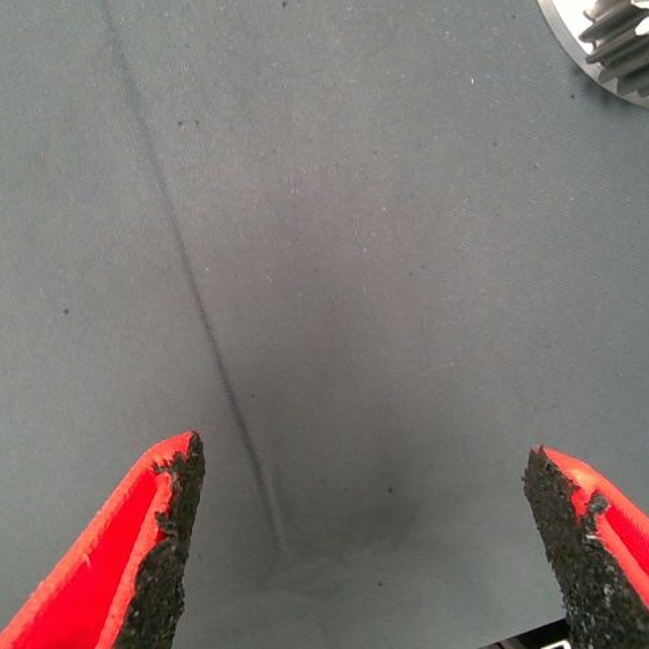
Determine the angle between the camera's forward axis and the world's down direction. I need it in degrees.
approximately 11°
